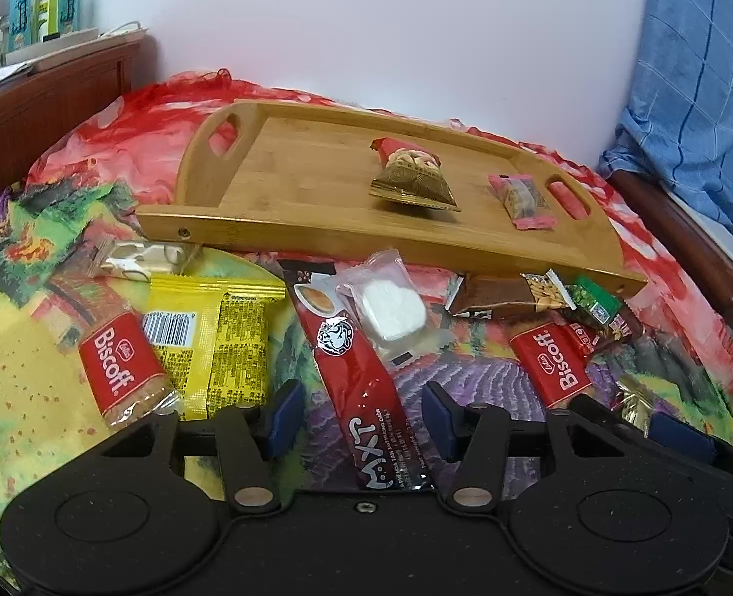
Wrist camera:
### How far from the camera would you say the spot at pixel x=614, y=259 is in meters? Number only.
0.266

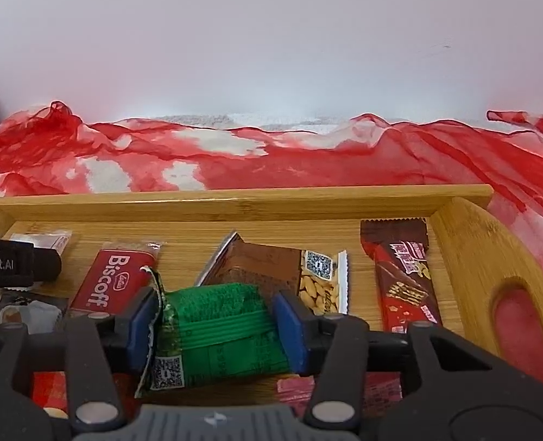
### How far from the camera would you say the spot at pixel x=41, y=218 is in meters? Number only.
0.265

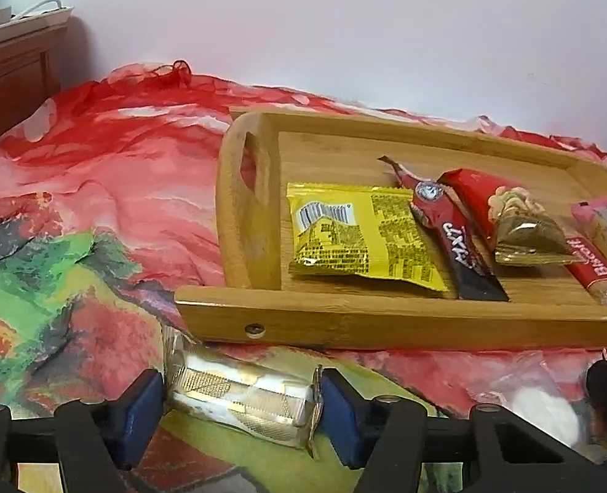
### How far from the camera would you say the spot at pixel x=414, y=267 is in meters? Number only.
0.217

